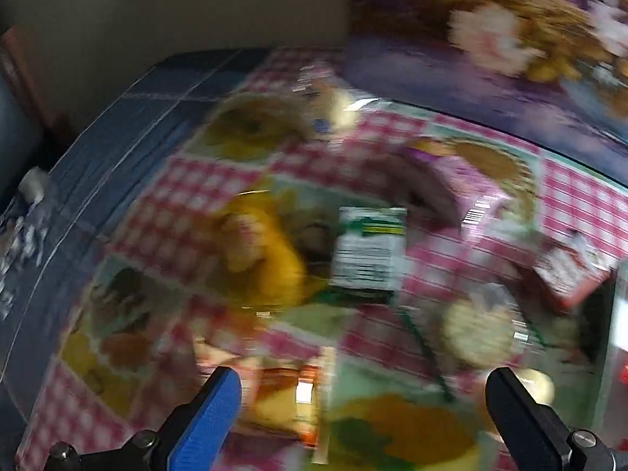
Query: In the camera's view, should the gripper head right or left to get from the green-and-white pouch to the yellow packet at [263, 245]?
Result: left
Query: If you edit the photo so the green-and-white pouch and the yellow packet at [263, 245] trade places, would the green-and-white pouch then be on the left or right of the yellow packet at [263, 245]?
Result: left
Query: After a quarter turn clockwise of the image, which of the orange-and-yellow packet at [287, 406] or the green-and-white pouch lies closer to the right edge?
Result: the green-and-white pouch
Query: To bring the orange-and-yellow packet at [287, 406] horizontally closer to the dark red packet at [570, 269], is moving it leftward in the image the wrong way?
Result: yes
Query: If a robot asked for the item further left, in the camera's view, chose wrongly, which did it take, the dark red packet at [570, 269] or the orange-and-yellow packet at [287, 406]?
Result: the dark red packet
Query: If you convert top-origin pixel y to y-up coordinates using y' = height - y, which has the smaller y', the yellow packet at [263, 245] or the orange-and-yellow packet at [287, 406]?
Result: the orange-and-yellow packet
